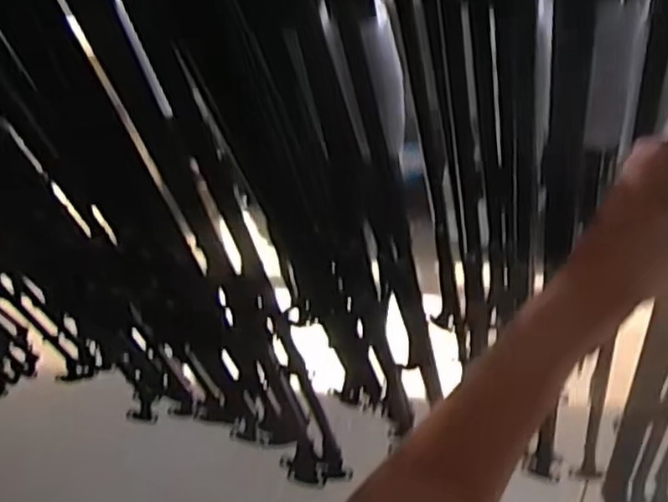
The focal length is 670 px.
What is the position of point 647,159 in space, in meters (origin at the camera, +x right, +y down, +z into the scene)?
(0.140, -0.039, 0.292)

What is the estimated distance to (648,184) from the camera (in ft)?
0.957

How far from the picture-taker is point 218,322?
0.533m

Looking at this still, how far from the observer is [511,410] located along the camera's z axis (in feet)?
1.003

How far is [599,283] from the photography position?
0.978 feet

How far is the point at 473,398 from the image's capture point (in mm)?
307

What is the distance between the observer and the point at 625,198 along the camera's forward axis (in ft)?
0.965

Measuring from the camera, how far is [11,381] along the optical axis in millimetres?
743

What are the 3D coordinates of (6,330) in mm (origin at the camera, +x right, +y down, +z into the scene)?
(-343, 92, 739)

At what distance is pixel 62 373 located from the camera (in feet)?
2.561

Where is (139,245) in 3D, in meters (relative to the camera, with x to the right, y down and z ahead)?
(-0.131, 0.001, 0.481)

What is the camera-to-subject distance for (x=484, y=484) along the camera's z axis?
0.304 metres
